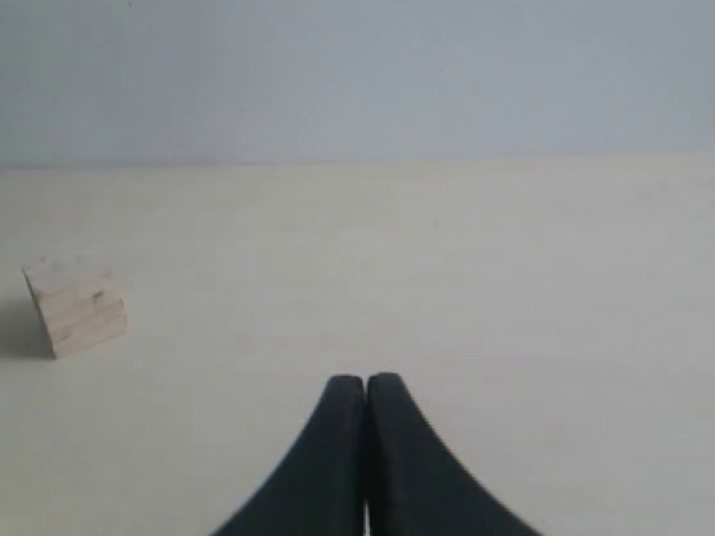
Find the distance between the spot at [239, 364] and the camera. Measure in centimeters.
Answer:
Estimated at 42.2 cm.
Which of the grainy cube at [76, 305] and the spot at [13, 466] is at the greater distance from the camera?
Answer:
Farther: the grainy cube at [76, 305]
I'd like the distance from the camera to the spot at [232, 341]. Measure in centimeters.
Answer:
Maybe 44.2 cm.
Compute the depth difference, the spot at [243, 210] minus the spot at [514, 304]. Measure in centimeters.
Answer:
The spot at [243, 210] is farther by 12.9 cm.
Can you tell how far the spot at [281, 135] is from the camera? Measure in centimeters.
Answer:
68.1 cm from the camera.
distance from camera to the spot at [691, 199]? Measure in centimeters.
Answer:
Roughly 62.1 cm.
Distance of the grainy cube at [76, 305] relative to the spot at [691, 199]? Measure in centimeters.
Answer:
My estimate is 55.6 cm.
